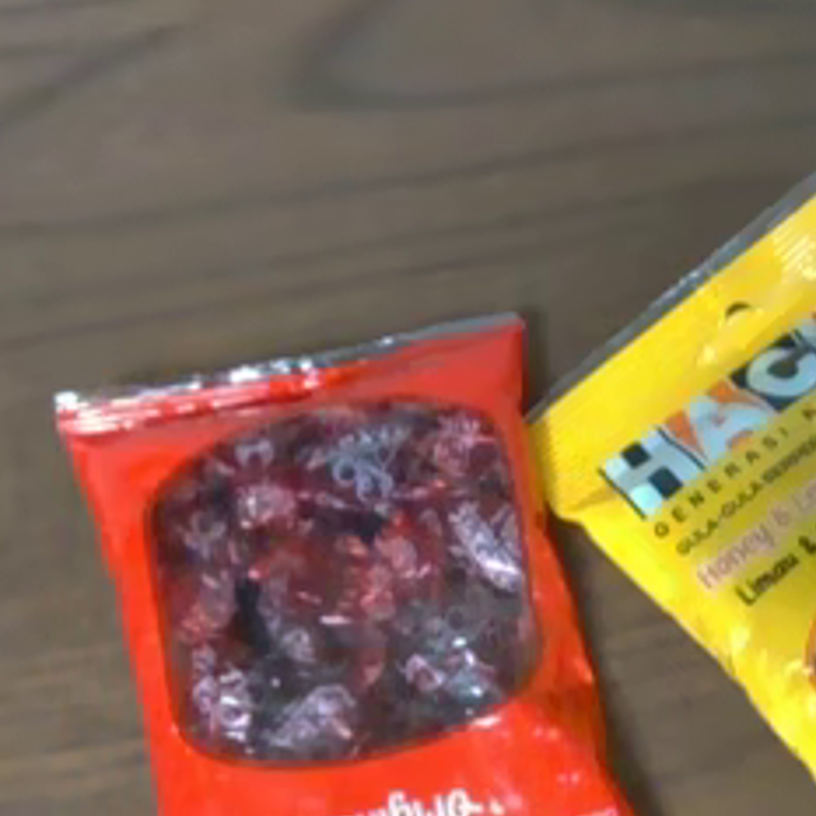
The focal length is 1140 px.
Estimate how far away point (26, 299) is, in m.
0.303
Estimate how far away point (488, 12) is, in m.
0.311
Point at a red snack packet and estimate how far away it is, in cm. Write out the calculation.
Location: (365, 684)
Endpoints: (154, 770), (596, 697)
Apparent size = sqrt((596 - 154)^2 + (770 - 697)^2) = 448 px
True size: about 9.4 cm
Distance from the camera = focal length * true size / apparent size = 1140 * 9.4 / 448 = 23.9 cm
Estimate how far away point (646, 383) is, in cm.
26.3
